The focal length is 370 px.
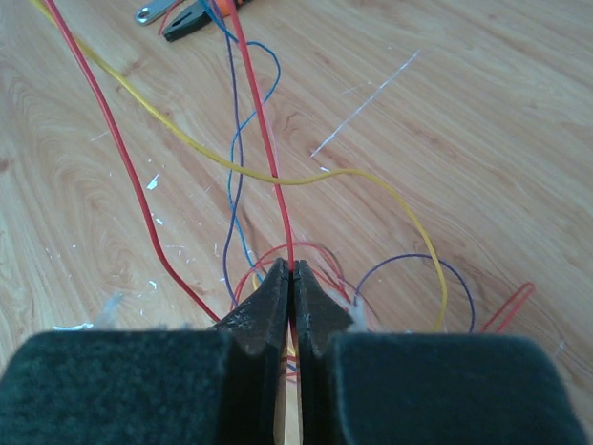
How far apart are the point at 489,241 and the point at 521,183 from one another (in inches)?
2.38

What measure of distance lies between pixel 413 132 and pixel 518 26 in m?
0.175

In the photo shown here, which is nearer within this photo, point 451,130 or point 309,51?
point 451,130

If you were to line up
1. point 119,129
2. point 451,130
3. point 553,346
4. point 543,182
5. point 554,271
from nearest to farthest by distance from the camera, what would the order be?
point 553,346 < point 554,271 < point 543,182 < point 451,130 < point 119,129

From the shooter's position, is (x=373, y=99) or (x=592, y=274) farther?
(x=373, y=99)

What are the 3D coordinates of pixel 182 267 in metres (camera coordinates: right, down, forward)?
(-0.093, 0.037, 0.303)

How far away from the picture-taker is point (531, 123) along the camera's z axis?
0.323 meters

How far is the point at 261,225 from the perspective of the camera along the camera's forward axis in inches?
12.27

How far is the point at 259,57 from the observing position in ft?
1.316

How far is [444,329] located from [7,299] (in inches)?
13.86

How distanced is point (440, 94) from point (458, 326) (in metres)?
0.216

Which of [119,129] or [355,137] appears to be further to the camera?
[119,129]

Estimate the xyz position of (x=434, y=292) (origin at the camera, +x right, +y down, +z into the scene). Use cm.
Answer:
(10.0, 5.1, 27.1)

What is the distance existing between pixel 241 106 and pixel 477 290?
0.272 meters

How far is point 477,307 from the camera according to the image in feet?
0.862

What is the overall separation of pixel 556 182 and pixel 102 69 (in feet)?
1.555

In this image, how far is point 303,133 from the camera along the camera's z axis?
349 mm

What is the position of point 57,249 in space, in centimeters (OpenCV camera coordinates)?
(-21.2, 2.4, 32.6)

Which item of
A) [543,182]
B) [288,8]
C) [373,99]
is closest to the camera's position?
[543,182]

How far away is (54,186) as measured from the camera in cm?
35.7

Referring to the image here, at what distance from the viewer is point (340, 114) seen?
353 millimetres

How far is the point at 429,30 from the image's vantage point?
389 millimetres

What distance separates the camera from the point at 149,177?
348 mm
